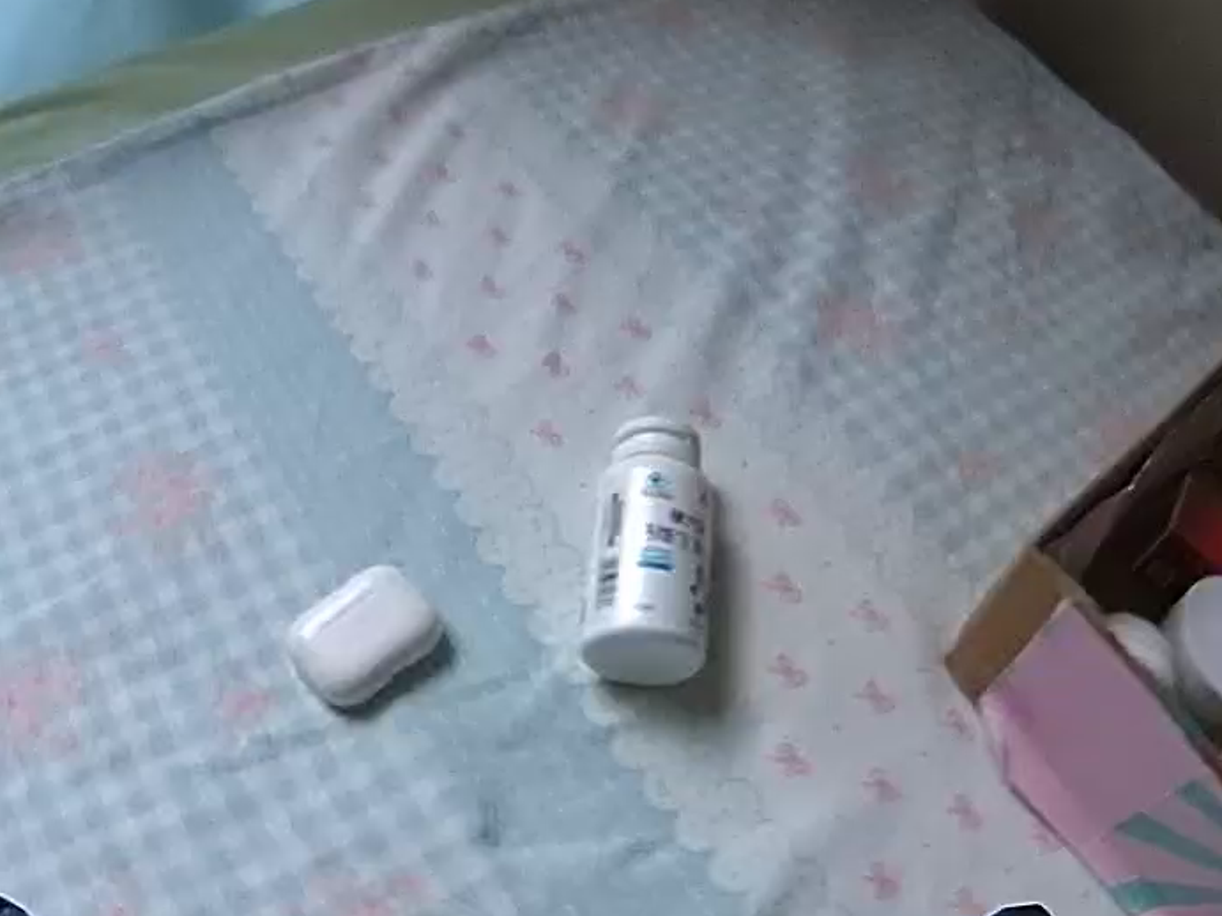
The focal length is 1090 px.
From the camera's view, compared with the white pill bottle, is the box at (1198,839) right or left?
Answer:
right
To bring the white pill bottle over to the box at (1198,839), does the robot need to move it down or up in the image?
Answer:
down
Looking at this image, is the white pill bottle too wide for a gripper whose fingers open to 3 centimetres?
Answer:
yes
